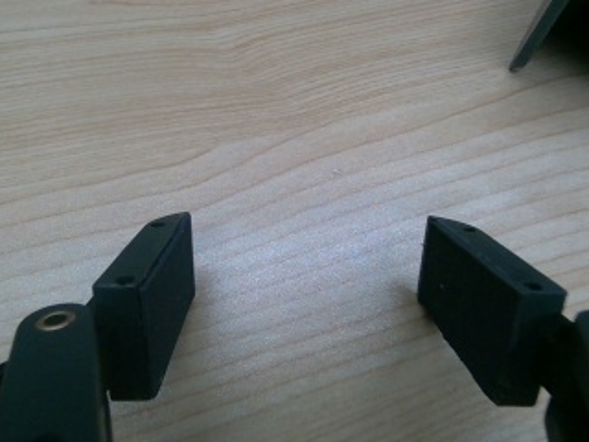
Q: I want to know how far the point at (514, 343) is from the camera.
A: about 6.6 centimetres
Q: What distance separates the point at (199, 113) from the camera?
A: about 13.8 centimetres
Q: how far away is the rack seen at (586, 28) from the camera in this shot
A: about 17.5 centimetres
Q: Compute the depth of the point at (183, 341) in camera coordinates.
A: about 10.0 centimetres
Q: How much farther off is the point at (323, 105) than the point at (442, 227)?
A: about 5.8 centimetres
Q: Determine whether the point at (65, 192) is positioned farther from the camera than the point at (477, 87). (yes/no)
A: no
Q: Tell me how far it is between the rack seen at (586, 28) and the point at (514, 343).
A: about 17.2 centimetres
